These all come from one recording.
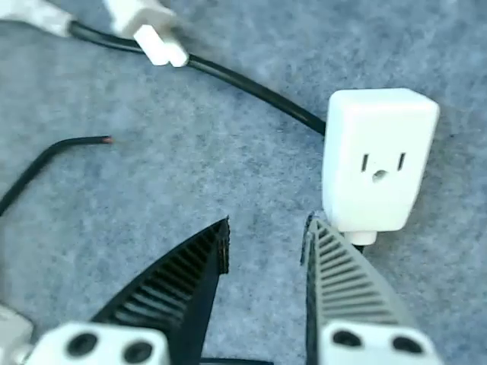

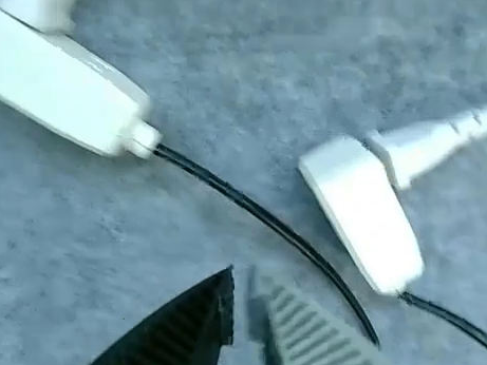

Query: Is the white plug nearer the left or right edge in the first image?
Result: right
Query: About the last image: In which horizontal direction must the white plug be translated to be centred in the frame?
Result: left
